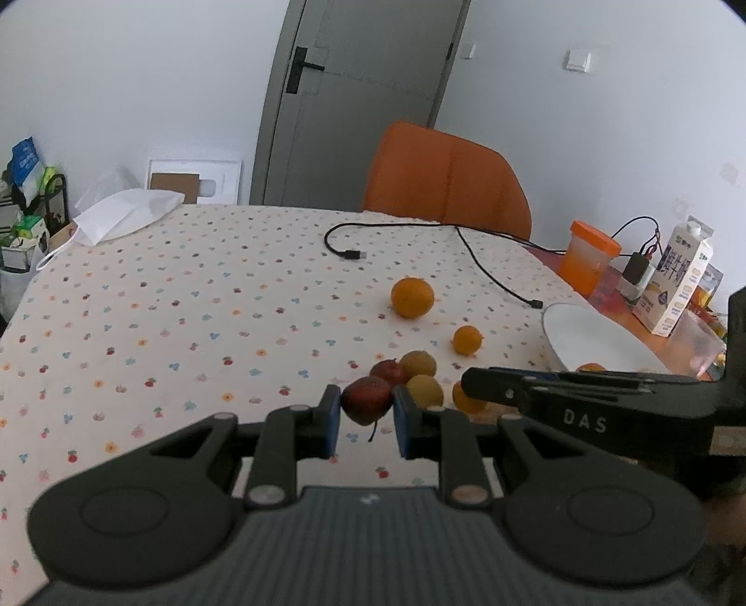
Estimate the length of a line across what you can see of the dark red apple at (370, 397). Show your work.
Physical span: about 2.2 cm
Endpoints: (346, 413), (389, 385)
Span in pixels = sqrt((389 - 346)^2 + (413 - 385)^2) = 51 px
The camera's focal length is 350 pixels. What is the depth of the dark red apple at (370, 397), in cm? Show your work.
Depth = focal length * physical span / span in pixels = 350 * 2.2 / 51 = 15.1 cm
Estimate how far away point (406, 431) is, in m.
0.100
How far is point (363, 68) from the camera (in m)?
1.364
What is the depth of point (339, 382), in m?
0.232
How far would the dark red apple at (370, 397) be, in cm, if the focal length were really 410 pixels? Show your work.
Depth = focal length * physical span / span in pixels = 410 * 2.2 / 51 = 17.7 cm
